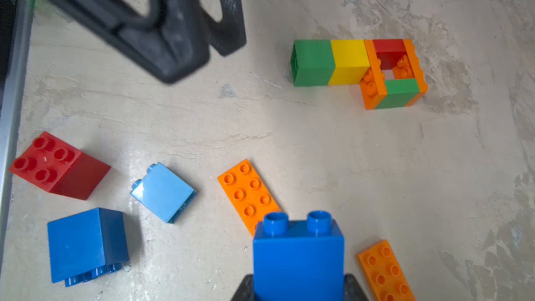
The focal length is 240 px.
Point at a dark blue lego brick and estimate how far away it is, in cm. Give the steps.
Position in the image: (299, 249)
Edges: (253, 278), (343, 277)
Apparent size = √((343 - 253)² + (278 - 277)²) = 90 px
Physical size ≈ 3.3 cm
Distance from the camera = focal length × physical size / apparent size = 240 × 3.3 / 90 = 8.8 cm
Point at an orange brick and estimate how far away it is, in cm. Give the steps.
Position in the image: (395, 299)
Edges: (372, 293), (405, 278)
Apparent size = √((405 - 372)² + (293 - 278)²) = 36 px
Physical size ≈ 3.4 cm
Distance from the camera = focal length × physical size / apparent size = 240 × 3.4 / 36 = 22.7 cm
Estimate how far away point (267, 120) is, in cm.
24.9
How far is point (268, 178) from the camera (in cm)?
23.2
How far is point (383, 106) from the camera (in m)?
0.27
